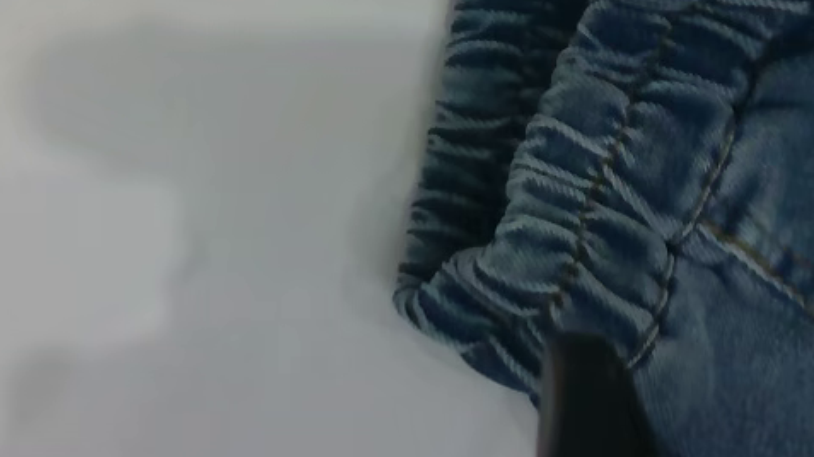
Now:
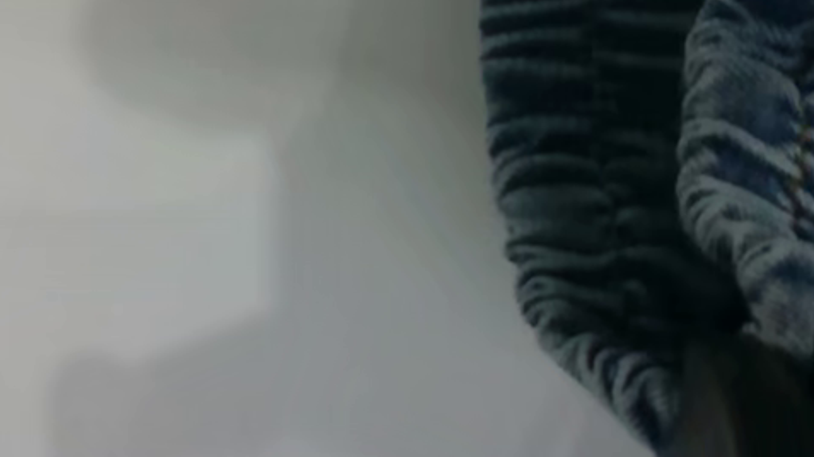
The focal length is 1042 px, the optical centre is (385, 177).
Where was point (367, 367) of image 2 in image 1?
[304, 332]
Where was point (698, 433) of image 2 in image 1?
on the gripper
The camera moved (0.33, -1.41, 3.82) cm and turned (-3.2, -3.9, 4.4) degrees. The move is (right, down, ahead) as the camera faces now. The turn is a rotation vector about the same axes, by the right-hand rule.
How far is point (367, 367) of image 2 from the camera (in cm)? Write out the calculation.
Same point in image 1: (304, 332)
Lens distortion: small
With the camera's turn undone = (304, 332) rotated by (3.2, 3.9, -4.4) degrees = (385, 276)
Disparity in y = 276 − 367 = -91 px
Pixels from centre = 276 − 177 = 99 px
Depth = (focal length × move down − pixels from centre × move ahead) ÷ disparity = (1042 × (-1.41) − 99 × 3.82) ÷ (-91) = (-1469.22 − 378.18) ÷ (-91) = -1847.4 ÷ (-91) = 20.3 cm
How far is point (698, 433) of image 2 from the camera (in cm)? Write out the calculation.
Same point in image 1: it moves with the camera, so can't triangulate
Estimated depth ≈ 11.2 cm
